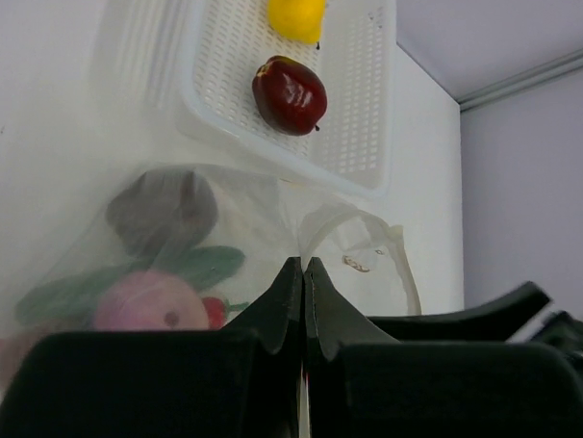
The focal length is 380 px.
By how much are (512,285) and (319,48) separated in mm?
553

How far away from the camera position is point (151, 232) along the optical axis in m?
0.339

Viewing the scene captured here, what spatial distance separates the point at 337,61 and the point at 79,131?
36.1cm

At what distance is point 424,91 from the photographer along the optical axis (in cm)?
74.8

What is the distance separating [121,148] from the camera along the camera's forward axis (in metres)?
0.346

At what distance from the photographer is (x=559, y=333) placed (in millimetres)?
153

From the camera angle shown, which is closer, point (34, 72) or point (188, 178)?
point (34, 72)

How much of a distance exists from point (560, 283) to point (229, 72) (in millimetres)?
644

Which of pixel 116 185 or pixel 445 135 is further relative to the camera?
pixel 445 135

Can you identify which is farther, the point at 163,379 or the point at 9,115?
the point at 9,115

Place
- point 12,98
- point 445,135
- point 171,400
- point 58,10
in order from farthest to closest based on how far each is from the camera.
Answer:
point 445,135 → point 58,10 → point 12,98 → point 171,400

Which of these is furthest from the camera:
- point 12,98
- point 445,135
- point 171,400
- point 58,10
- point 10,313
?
point 445,135

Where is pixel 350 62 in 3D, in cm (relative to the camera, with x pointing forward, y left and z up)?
(52.4, -8.3, 22.0)

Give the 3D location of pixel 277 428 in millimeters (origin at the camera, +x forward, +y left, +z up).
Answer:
(63, 2, -36)

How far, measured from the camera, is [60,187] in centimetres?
31.0

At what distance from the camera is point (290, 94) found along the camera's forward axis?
0.400 meters

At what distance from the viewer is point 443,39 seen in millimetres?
707

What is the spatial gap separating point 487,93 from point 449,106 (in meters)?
0.095

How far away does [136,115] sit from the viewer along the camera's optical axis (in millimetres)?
360

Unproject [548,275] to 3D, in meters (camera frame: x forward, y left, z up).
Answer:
(0.656, -0.462, -0.102)

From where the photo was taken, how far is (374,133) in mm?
460

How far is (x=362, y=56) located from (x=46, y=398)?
550 mm

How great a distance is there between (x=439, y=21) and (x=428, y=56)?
88mm
